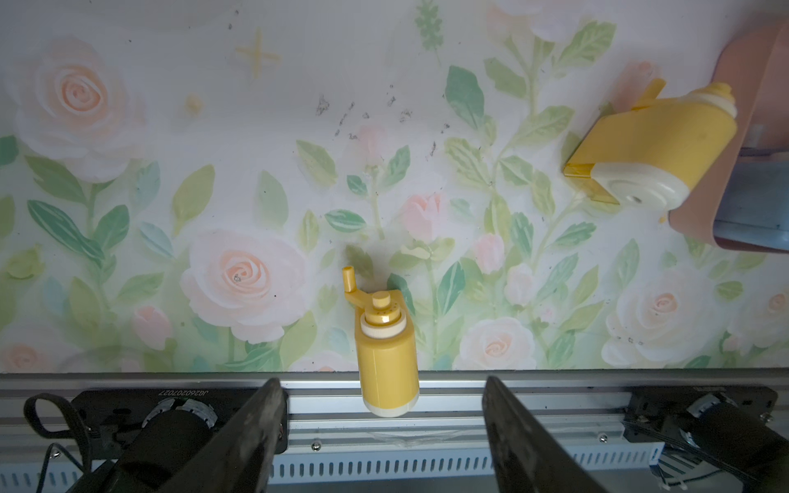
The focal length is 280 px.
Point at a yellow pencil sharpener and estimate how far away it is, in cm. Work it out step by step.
Position in the image: (647, 151)
Edge pixels: (621, 113), (703, 175)
Span in pixels = sqrt((703 - 621)^2 + (175 - 113)^2) = 103 px
Real span: about 7.5 cm
Depth = focal length * real span / span in pixels = 280 * 7.5 / 103 = 20.4 cm
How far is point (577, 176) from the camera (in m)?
0.25
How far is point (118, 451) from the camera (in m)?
0.27
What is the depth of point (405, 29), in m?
0.23
